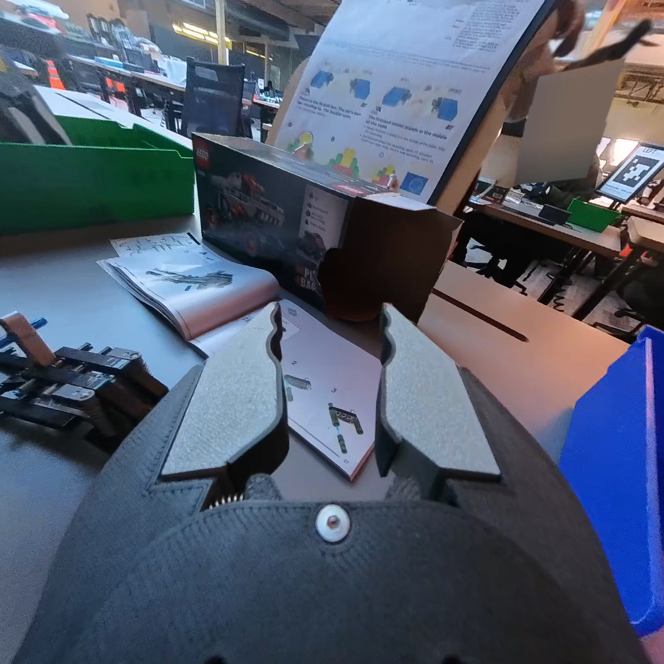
Q: depth of the surface at (334, 130)
Don't use digits.
A: Four hundred twenty-four millimetres.
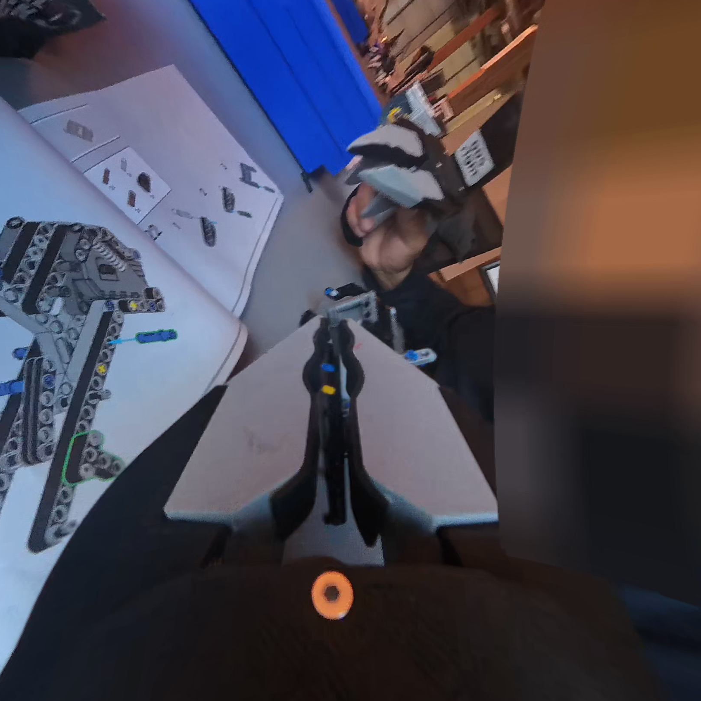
Q: depth of the surface at (325, 300)
Don't use digits.
A: Three hundred thirty-three millimetres.
